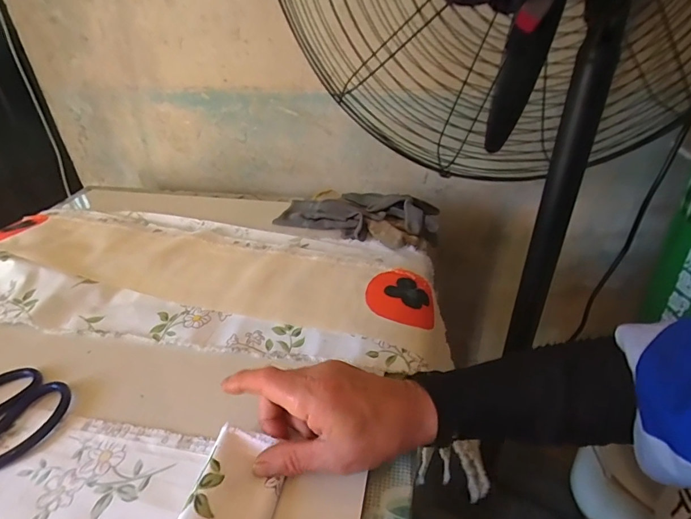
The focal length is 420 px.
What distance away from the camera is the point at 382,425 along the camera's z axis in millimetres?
292

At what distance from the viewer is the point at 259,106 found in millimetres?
786

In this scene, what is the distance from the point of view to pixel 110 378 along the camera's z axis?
1.337 ft

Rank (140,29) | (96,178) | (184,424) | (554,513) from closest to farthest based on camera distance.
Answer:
(184,424) → (140,29) → (554,513) → (96,178)

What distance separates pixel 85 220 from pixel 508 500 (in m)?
0.943

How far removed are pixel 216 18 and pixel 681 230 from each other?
0.796 m

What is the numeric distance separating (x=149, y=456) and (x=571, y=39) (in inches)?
24.13

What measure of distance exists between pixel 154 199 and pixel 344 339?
0.521 m

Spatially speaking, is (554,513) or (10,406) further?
(554,513)

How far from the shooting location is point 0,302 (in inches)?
19.29

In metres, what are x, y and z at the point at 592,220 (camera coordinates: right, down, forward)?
(0.417, -0.065, 0.701)

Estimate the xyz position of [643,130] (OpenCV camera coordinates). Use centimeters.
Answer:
(38.7, -16.8, 53.9)

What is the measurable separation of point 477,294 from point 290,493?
0.679 metres

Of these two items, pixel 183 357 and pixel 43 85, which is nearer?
pixel 183 357

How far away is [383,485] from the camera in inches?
12.57

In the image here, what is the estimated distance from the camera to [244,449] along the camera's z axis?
0.322m

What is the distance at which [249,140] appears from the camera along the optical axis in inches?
32.24

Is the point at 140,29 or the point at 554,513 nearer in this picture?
the point at 140,29

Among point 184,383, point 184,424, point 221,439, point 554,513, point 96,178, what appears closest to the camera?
point 221,439

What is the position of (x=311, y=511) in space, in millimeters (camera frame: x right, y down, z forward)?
(-24, 182, 299)

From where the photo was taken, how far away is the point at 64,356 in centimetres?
43.1

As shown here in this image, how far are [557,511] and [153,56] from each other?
3.861 feet

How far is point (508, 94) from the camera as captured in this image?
0.487m
